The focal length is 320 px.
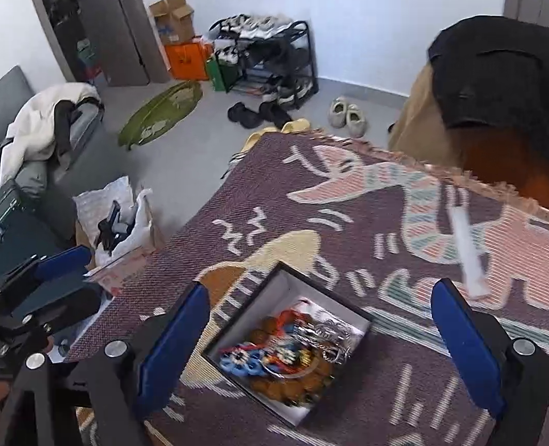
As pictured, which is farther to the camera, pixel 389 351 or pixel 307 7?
pixel 307 7

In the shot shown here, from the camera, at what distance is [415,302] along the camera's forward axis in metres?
0.300

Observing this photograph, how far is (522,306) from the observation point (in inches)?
10.20

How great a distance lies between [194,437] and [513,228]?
1.393 feet

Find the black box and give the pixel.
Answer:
(245,386)

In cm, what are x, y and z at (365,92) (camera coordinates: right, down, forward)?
(52.8, -77.4, 171.5)

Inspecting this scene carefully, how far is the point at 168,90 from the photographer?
7.804ft

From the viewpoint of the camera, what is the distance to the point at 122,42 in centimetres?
230.5

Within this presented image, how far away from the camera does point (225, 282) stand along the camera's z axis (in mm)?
365

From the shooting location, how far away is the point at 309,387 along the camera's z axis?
0.248 metres

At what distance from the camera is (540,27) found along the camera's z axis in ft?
1.082

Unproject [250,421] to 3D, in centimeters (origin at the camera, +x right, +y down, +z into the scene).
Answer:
(-3.0, 19.3, 26.5)

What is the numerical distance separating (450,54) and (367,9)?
1225 millimetres

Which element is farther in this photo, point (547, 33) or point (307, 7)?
point (307, 7)

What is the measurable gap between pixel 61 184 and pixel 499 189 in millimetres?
1562

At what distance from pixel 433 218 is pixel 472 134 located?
0.665ft

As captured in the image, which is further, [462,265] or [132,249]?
[132,249]

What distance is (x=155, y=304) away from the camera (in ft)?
1.185
